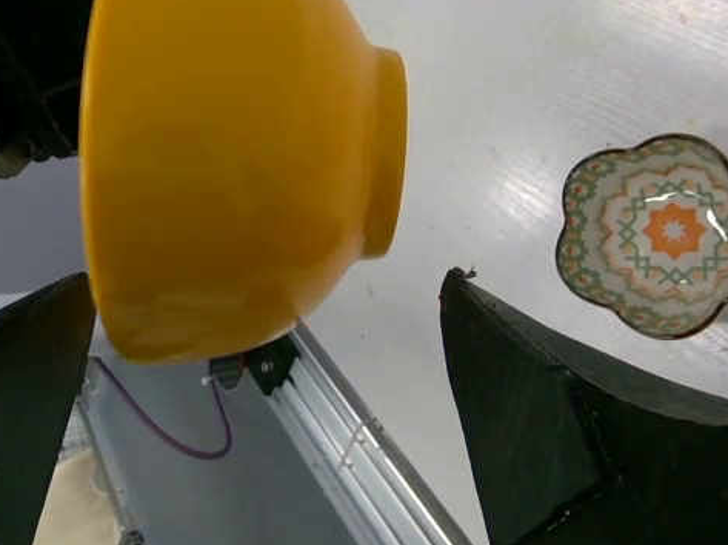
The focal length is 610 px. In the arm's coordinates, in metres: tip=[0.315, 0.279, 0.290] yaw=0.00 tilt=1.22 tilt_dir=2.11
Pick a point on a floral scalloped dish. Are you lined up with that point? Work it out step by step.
Floral scalloped dish: at (662, 244)
Spot straight below the gripper: (707, 271)
Gap right in the image ≈ -0.021 m
Gap up in the image ≈ 0.013 m
Image right, in the arm's axes = (cos(yaw), sin(yaw)) = (cos(0.00), sin(0.00)) = (1.000, 0.000)
Image up, in the arm's axes = (-sin(yaw), cos(yaw)) = (0.000, 1.000)
Move = gap right × image right + gap up × image up = -0.021 × (1.000, 0.000) + 0.013 × (0.000, 1.000) = (-0.021, 0.013) m
New position = tip + move = (0.315, 0.279) + (-0.021, 0.013) = (0.294, 0.292) m
Distance to move = √((-0.021)² + 0.013²) = 0.025 m
Lined up (within 0.02 m)? 0.025 ≥ 0.02, so no
